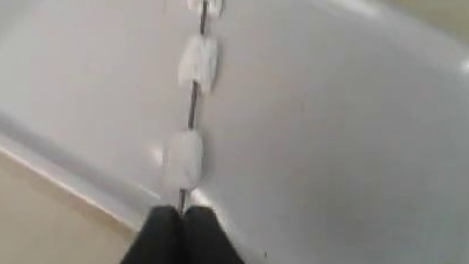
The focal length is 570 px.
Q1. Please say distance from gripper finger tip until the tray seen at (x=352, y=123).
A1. About 19.8 cm.

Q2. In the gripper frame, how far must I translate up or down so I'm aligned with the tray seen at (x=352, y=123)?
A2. Down: 4.6 cm.

